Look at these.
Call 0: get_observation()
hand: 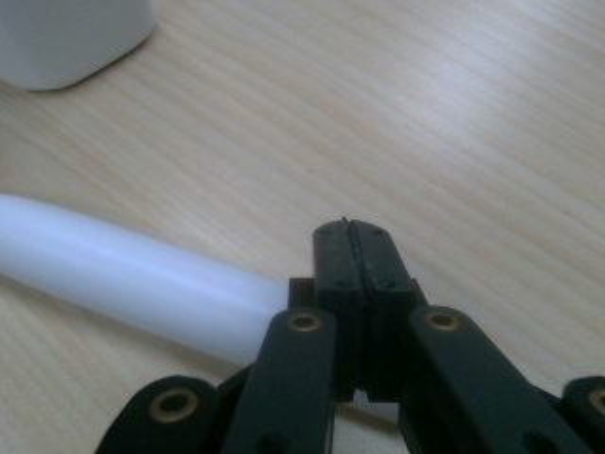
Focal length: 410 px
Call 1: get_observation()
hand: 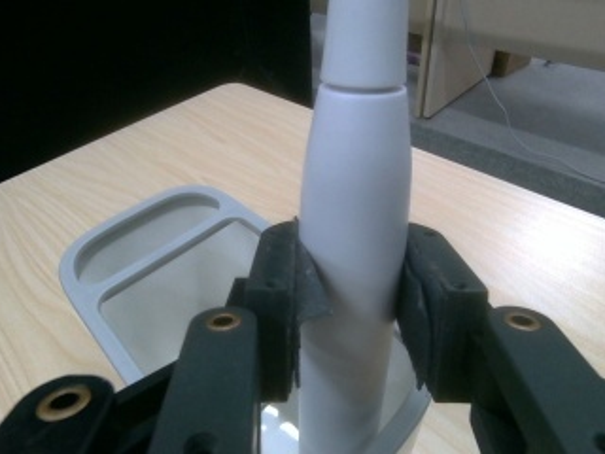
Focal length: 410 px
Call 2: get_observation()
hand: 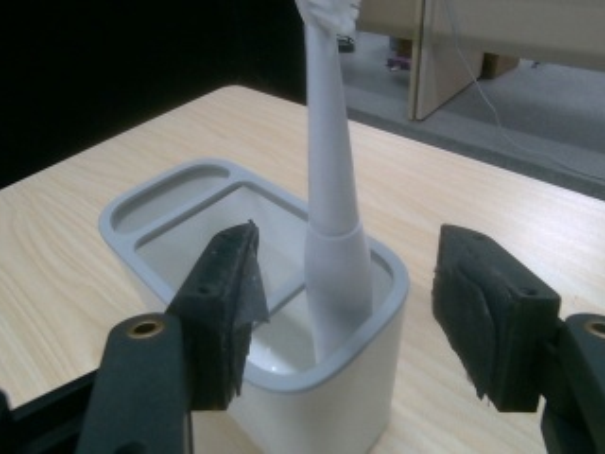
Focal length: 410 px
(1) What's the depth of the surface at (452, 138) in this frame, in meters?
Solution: approximately 1.563 metres
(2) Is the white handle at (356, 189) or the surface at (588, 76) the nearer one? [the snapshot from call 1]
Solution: the white handle at (356, 189)
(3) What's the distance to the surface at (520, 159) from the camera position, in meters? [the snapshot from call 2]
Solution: approximately 1.423 metres
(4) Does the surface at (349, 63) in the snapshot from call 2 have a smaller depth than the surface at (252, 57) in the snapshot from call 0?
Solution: no
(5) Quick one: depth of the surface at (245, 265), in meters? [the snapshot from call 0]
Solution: approximately 0.140 metres
